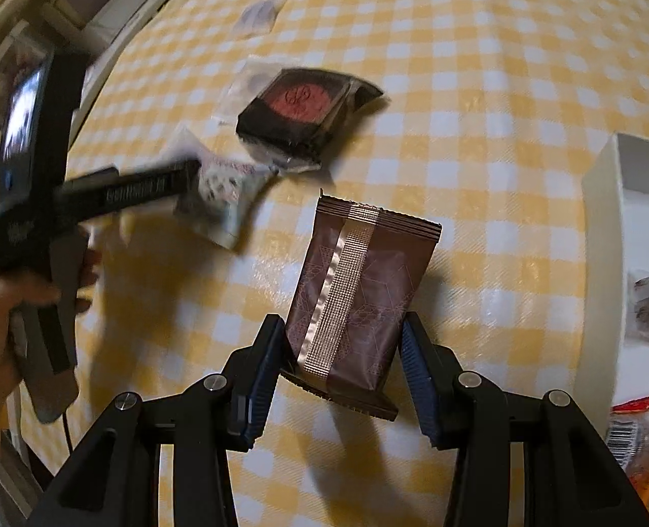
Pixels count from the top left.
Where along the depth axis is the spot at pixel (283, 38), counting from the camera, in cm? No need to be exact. 25 centimeters
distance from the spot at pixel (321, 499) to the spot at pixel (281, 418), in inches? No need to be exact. 2 inches
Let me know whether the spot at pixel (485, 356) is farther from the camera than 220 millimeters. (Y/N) N
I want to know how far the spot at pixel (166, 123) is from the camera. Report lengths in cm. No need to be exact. 26 centimeters
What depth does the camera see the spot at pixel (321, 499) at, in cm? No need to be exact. 15 centimeters
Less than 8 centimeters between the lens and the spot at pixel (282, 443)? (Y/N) N
